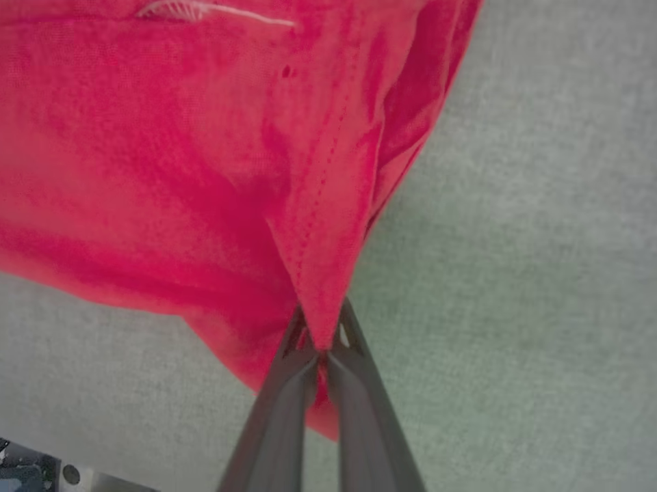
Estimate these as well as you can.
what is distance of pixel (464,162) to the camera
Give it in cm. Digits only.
11.3
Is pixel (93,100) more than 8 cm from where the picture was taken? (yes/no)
yes
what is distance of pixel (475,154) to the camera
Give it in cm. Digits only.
11.2
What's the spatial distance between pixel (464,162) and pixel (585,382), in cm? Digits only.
9.2
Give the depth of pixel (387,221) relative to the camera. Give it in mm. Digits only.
116
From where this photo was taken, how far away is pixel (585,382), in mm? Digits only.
124
